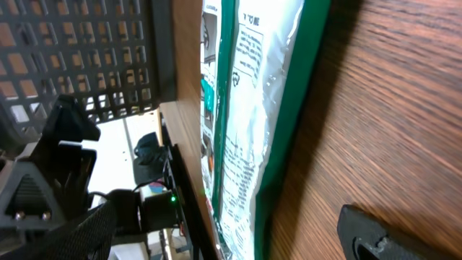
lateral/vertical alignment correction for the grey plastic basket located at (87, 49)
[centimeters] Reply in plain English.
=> Aiming the tool tip at the grey plastic basket located at (87, 49) without moving forward requires 20.5 cm to the left and 3.7 cm up.
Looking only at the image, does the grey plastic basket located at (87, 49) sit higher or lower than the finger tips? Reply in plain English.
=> The grey plastic basket located at (87, 49) is higher in the image.
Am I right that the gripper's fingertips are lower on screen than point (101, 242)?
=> No.
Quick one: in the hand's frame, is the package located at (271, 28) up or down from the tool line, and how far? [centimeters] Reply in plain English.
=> The vertical component of the package located at (271, 28)'s offset from the gripper axis, in the wrist image, is 6.9 cm up.
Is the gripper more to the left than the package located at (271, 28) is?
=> Yes
